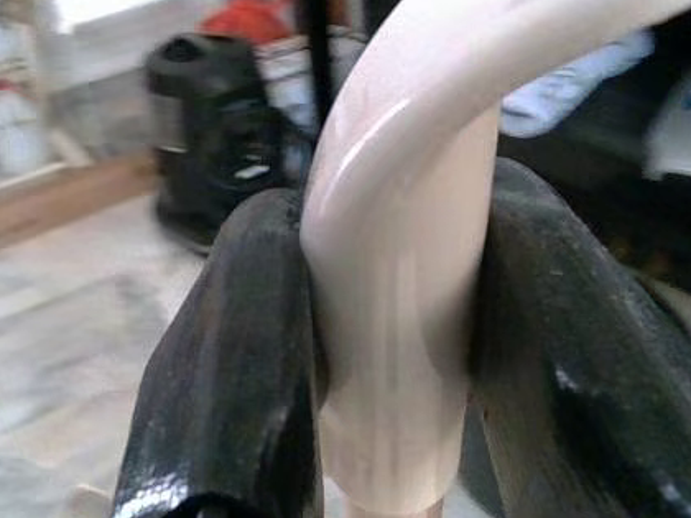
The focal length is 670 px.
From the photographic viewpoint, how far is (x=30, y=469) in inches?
38.28

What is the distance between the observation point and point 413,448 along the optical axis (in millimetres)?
95

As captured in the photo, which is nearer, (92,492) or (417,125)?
(417,125)

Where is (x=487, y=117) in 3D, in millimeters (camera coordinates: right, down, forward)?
(13, -13, 61)

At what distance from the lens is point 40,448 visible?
1.000 m

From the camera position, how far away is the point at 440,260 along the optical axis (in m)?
0.070

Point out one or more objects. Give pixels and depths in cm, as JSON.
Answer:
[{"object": "curved handle", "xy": [407, 273], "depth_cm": 7.0}]

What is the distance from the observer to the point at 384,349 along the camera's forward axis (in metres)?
0.079

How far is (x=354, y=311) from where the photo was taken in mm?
74

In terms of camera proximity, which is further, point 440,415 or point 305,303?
point 440,415

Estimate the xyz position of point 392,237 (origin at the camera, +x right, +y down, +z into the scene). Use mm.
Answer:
(5, -2, 67)

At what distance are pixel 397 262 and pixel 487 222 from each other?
0.042ft

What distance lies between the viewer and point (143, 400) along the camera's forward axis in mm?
63

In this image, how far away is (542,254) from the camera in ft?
0.224

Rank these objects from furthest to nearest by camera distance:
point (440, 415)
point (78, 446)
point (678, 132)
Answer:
point (78, 446), point (678, 132), point (440, 415)

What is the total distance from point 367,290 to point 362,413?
0.078ft
